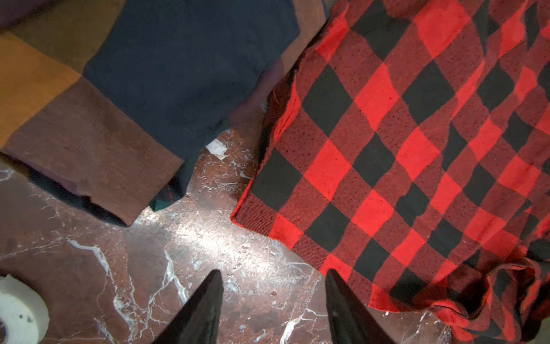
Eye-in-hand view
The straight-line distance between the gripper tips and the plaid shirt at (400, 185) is 183 millimeters.
